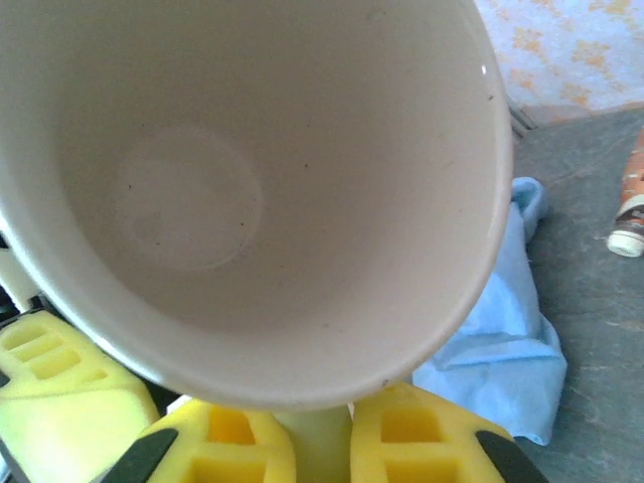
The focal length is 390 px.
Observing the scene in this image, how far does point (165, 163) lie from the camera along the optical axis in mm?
116

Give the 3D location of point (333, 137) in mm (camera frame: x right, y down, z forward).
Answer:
(2, -28, 110)

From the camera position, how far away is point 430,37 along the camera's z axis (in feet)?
0.27

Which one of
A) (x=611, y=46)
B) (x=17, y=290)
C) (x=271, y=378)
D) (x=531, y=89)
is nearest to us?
(x=271, y=378)

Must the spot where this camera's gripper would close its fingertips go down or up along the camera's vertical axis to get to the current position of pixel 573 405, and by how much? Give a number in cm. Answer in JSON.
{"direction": "down", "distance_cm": 13.1}

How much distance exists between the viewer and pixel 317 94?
106 mm

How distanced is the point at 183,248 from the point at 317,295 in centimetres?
4.8

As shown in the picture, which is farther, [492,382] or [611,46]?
[611,46]

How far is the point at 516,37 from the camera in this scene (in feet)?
2.02

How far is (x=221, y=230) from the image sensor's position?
0.12 m

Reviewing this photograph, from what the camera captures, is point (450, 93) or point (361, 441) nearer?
point (361, 441)

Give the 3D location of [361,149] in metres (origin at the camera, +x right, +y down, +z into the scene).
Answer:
(0.009, -0.024, 0.105)

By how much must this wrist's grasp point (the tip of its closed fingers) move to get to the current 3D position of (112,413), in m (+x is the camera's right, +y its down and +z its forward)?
(-0.053, 0.008, 0.003)

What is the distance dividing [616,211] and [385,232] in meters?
0.52

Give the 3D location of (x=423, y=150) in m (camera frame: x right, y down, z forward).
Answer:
(0.022, -0.020, 0.091)

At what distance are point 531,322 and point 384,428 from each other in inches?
16.68

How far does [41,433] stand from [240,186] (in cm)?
8.3

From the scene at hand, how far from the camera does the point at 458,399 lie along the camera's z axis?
44.0cm

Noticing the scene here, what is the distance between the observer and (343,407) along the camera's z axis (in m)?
0.07

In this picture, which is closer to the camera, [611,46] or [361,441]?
[361,441]

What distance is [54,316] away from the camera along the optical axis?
0.416ft

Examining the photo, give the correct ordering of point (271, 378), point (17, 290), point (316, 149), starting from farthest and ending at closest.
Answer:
point (17, 290) > point (316, 149) > point (271, 378)

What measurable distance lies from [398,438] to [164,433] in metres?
0.04

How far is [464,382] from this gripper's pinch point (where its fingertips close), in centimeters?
40.7

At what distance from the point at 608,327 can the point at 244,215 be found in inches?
17.25

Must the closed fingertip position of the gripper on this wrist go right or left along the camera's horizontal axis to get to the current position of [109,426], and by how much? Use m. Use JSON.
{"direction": "left", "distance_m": 0.054}

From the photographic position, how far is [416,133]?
0.09 m
